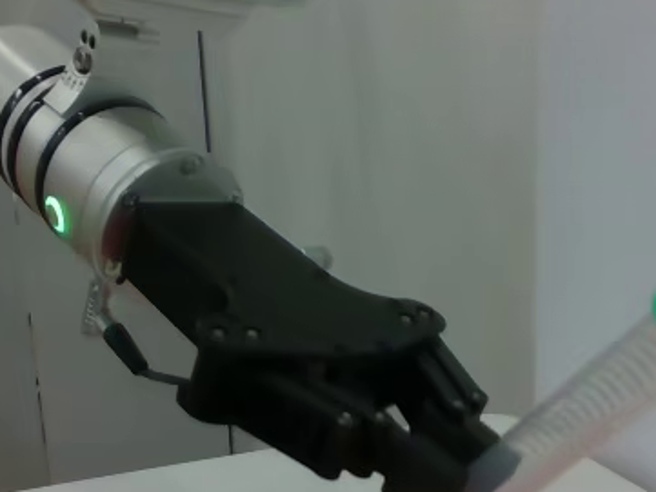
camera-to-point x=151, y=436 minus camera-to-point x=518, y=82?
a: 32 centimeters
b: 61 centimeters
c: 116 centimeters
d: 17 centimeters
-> c
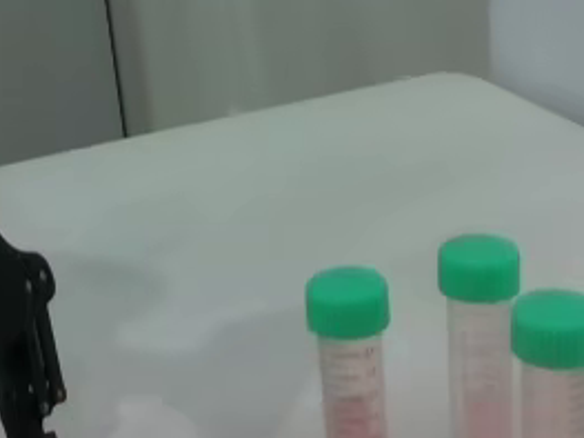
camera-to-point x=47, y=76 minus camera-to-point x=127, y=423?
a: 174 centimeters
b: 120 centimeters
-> a
